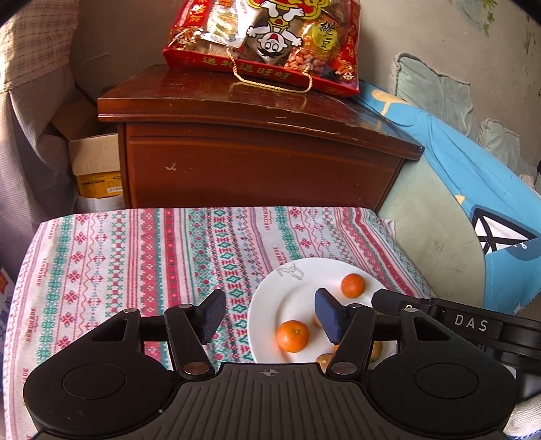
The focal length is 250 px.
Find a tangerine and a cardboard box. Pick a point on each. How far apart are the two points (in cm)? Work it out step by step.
Tangerine: pixel (291, 333), depth ~ 22.4 cm
Cardboard box: pixel (94, 159), depth ~ 36.5 cm
Gap across the image ~ 41.2 cm
Depth gap = 36.5 - 22.4 = 14.1 cm
Distance = sqrt(gap across the image**2 + depth gap**2) = sqrt(41.2**2 + 14.1**2) = 43.5 cm
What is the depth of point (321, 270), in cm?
31.6
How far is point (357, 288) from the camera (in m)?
0.292
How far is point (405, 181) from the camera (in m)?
0.416
